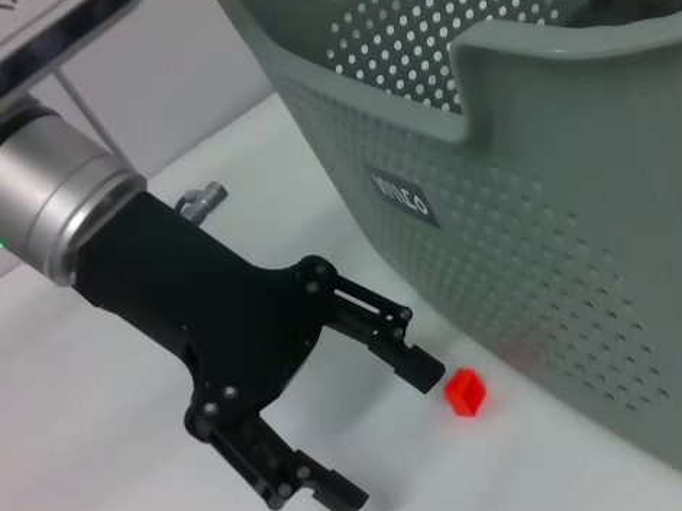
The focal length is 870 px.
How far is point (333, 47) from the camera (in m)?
0.495
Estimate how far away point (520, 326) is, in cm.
33.9
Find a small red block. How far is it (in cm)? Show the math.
Pixel: (466, 390)
Opposite edges: (450, 377), (480, 407)
Apparent span = sqrt((480 - 450)^2 + (407 - 377)^2) = 42 px
Physical span ≈ 1.9 cm
Depth = focal length * physical span / apparent span = 870 * 1.9 / 42 = 39.4 cm
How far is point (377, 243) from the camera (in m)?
0.472
